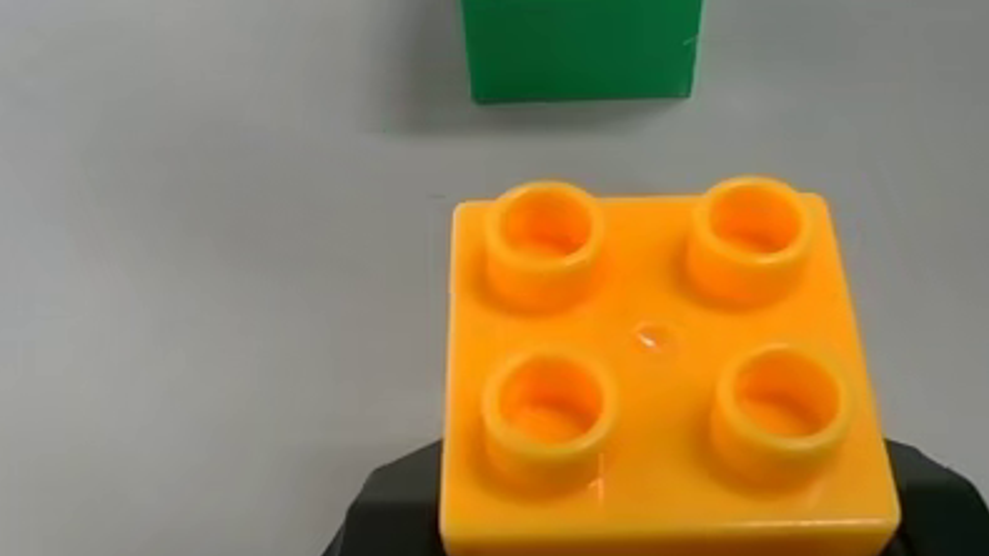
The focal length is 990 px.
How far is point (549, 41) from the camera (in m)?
0.14
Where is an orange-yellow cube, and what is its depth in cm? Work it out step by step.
Position in the image: (664, 427)
Opposite edges: (449, 388), (874, 408)
Size in pixels = √((874 − 449)² + (408 − 388)²) = 425 px
Real size ≈ 3.3 cm
Depth = focal length × real size ÷ size in pixels = 990 × 3.3 ÷ 425 = 7.7 cm
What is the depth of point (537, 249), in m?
0.09
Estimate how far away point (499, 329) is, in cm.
8.0
